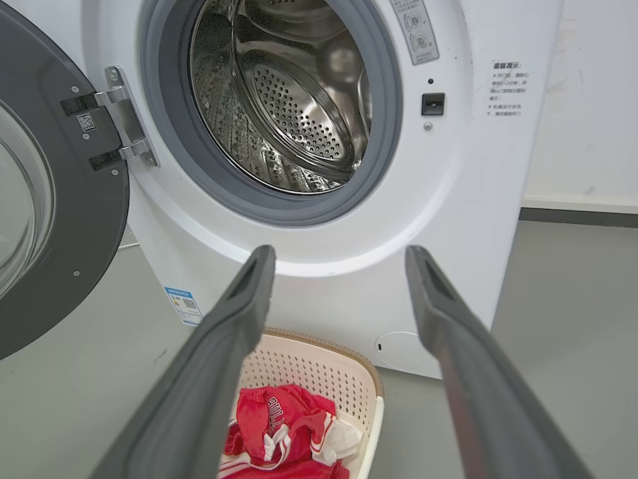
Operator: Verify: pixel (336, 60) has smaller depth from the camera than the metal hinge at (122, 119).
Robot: No.
